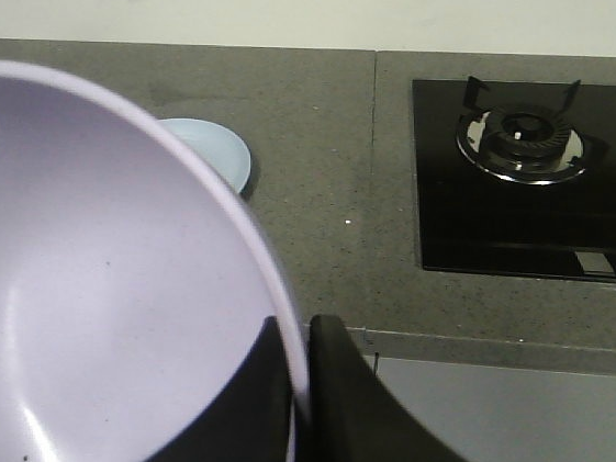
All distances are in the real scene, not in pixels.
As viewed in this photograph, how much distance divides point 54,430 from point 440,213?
1.830 feet

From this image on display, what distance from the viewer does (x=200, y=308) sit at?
14.8 cm

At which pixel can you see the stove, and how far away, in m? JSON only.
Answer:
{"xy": [524, 171], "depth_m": 0.698}

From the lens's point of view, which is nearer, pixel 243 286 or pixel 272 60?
pixel 243 286

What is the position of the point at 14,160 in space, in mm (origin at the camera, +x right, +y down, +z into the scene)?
(-77, -18, 142)

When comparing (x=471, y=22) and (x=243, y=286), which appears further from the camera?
(x=471, y=22)

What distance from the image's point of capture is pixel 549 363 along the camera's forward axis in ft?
1.778

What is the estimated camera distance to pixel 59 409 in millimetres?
159

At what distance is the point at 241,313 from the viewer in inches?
5.62

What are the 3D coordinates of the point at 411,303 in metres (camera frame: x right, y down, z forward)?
(0.108, 0.076, 0.568)

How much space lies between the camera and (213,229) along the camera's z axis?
0.459 feet

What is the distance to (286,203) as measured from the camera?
2.246 feet

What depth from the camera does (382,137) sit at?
2.548ft

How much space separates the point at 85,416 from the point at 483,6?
0.930 meters

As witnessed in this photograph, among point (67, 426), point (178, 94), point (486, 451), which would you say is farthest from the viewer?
point (178, 94)

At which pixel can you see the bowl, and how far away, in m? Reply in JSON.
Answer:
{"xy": [97, 304], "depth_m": 0.158}

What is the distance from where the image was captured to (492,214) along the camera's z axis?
654mm

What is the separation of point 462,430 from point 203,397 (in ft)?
1.624

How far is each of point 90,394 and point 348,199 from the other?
0.548 meters
